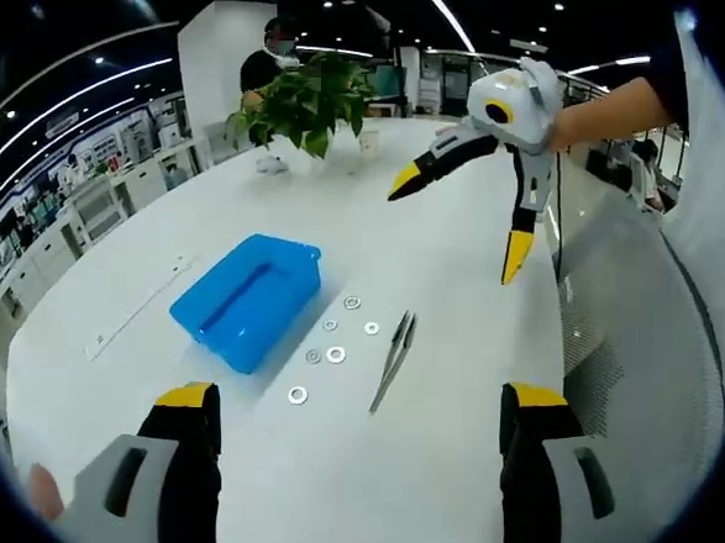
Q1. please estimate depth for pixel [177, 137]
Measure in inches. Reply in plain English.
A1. 94.1 inches.

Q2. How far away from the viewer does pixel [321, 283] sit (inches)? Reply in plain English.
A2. 13.4 inches.

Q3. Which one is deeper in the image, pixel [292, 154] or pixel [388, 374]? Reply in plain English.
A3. Pixel [292, 154] is the farther one.

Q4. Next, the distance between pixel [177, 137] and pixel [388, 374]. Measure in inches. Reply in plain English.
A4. The distance is about 144.7 inches.

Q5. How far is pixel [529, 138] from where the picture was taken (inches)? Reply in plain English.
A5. 6.6 inches or so.

